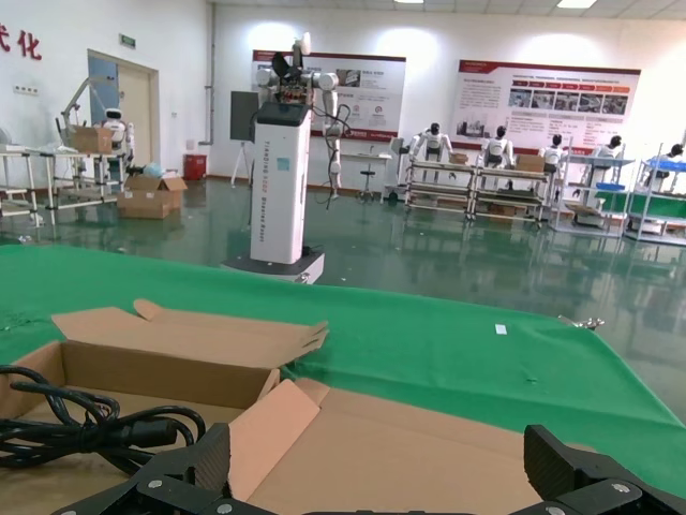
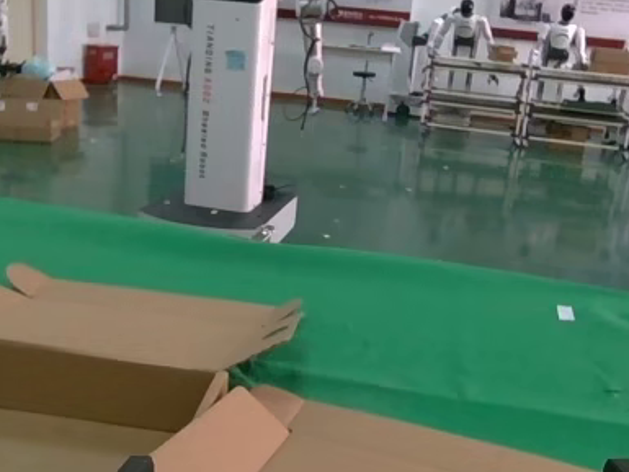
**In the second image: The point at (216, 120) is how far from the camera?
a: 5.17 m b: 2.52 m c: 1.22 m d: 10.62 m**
b

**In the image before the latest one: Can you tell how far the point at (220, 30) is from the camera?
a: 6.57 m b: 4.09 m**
a

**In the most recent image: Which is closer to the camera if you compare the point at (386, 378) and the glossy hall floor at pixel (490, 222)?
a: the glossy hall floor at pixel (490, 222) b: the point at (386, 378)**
b

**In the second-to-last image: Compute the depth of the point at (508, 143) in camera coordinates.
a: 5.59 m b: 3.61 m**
a

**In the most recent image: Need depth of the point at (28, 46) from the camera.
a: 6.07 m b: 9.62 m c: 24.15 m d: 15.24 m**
a

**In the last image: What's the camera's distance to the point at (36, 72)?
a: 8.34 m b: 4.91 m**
b

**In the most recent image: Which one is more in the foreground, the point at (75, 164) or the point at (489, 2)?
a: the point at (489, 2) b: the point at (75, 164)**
b

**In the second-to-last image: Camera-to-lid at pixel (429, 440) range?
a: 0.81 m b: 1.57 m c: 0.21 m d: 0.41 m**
d

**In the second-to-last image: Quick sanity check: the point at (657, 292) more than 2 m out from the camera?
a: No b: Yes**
b

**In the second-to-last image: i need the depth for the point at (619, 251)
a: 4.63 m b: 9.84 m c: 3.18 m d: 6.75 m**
a

